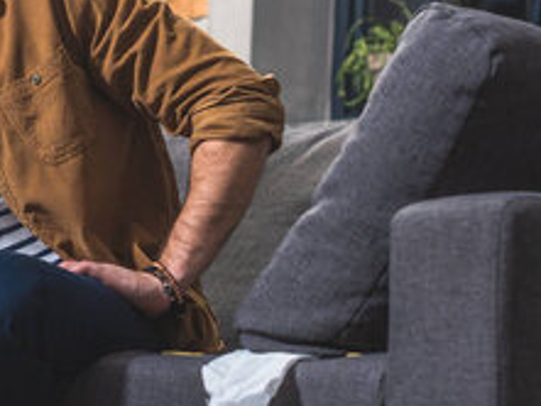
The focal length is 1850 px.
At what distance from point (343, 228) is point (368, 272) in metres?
0.05

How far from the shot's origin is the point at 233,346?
281 centimetres

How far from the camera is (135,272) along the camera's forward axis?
2.26 m

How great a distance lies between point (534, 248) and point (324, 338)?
36 centimetres

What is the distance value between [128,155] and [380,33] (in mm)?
1704

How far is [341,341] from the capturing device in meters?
1.94

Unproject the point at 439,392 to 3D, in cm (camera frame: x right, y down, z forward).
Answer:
(15, 17, 167)

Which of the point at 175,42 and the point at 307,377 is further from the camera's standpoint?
the point at 175,42

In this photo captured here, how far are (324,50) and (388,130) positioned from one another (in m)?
2.69

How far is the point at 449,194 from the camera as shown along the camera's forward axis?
1791 millimetres

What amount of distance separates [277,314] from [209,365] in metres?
0.11

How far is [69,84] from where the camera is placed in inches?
96.7

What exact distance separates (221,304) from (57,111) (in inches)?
20.7

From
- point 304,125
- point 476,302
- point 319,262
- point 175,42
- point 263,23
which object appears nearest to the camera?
point 476,302

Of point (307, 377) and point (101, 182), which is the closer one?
point (307, 377)

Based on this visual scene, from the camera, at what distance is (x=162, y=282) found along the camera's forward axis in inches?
90.3

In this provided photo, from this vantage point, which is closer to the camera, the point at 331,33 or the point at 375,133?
the point at 375,133

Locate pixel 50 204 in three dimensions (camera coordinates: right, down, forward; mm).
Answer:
(-288, 1, 2400)

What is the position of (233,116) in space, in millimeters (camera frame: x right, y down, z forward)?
(-46, -109, 2326)

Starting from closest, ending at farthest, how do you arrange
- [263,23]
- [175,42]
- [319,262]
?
1. [319,262]
2. [175,42]
3. [263,23]

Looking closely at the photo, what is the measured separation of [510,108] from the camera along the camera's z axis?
1.75 m

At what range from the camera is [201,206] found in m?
2.30

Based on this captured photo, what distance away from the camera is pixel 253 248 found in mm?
2862
